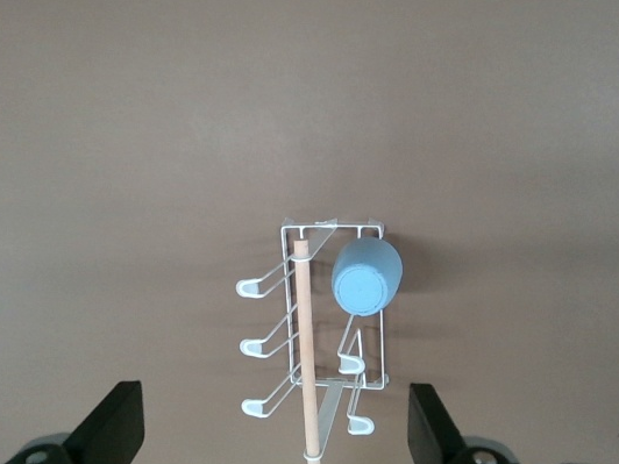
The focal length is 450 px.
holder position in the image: (x=305, y=351)
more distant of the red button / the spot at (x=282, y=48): not visible
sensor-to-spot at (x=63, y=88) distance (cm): 64.9
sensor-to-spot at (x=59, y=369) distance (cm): 74.5
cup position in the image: (x=367, y=277)
